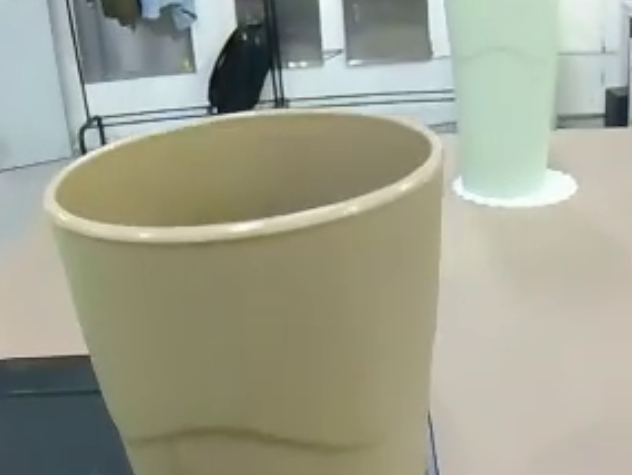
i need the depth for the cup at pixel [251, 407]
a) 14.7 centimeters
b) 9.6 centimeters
a)

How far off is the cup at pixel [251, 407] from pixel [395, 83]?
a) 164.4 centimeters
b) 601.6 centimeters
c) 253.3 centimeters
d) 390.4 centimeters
d)

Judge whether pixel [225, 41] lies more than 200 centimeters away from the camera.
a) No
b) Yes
b)

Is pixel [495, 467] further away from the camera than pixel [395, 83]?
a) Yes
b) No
b)

